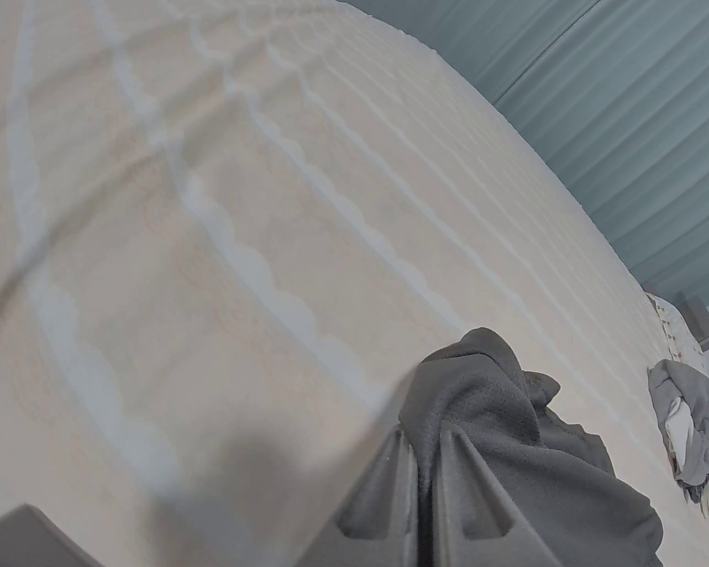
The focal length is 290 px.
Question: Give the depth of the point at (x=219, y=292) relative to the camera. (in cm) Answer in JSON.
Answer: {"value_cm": 11.8}

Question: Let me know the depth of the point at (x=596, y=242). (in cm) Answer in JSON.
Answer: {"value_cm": 68.2}

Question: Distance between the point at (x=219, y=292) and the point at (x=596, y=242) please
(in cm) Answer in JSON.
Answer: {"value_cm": 98.4}

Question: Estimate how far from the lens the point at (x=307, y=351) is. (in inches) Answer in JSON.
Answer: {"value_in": 4.9}

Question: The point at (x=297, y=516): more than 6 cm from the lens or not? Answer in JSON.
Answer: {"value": true}

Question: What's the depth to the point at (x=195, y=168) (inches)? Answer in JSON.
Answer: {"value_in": 5.6}

